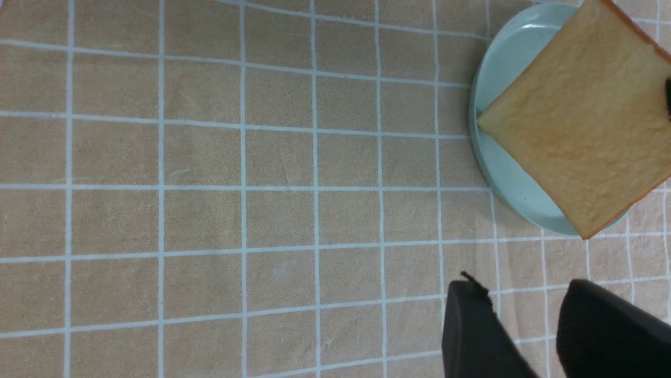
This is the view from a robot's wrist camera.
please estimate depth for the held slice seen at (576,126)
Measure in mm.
330
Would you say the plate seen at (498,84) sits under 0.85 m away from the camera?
yes
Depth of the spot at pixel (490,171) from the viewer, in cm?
35.3
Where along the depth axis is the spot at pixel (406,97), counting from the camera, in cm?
34.7
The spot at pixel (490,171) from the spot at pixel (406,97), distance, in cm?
8.3
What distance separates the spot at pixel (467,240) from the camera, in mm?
361
